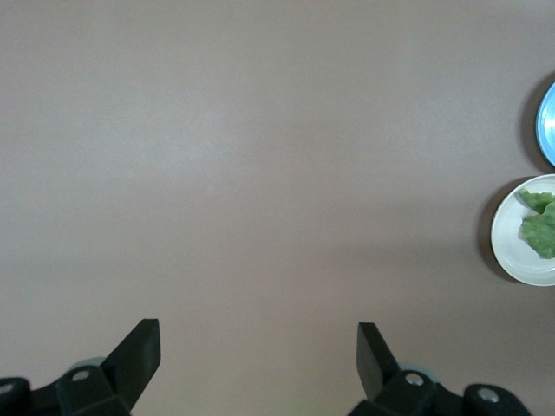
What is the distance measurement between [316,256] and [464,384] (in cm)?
38.7

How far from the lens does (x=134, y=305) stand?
0.636 m

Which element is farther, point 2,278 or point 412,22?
point 2,278

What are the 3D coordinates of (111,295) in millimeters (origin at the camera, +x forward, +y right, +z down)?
(634, -320, 158)

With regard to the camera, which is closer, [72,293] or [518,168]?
[518,168]

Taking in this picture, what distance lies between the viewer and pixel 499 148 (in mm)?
588

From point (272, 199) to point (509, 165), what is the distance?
425 millimetres

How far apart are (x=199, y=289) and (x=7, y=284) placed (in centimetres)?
36.8

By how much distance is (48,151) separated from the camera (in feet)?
1.965

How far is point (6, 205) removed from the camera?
61.3 centimetres

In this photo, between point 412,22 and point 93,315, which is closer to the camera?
point 412,22

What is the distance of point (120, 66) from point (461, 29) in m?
0.587

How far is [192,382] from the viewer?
0.654m

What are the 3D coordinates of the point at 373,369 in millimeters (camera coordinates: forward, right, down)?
(123, 34, 58)

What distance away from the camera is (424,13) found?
56.0cm

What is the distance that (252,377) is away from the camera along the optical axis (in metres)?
0.651

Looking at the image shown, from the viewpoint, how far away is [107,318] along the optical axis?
0.640 m

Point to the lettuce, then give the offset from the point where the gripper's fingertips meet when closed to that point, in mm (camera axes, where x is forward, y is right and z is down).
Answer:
(539,227), offset (429, 473, -34)
